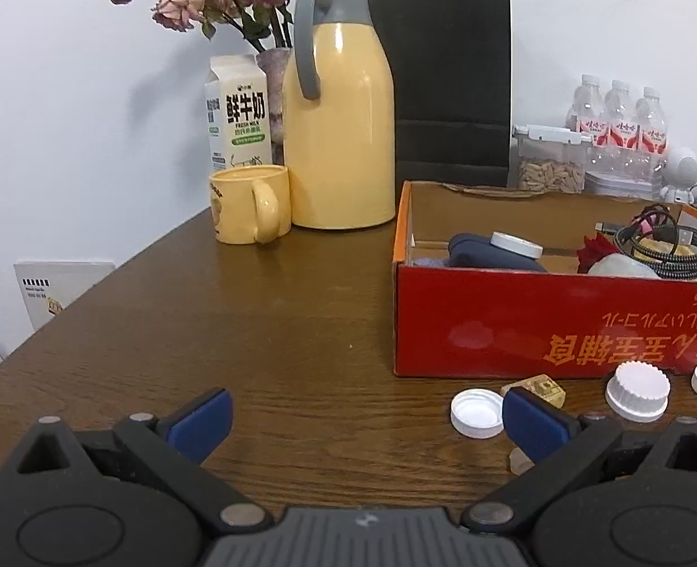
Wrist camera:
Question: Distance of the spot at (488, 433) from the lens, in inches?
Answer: approximately 7.6in

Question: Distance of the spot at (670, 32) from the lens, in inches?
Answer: approximately 20.1in

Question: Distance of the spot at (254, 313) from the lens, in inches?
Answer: approximately 12.9in

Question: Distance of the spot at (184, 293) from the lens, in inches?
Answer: approximately 14.4in

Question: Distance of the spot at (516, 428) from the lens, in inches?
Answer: approximately 4.9in

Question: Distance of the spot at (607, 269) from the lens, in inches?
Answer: approximately 9.0in

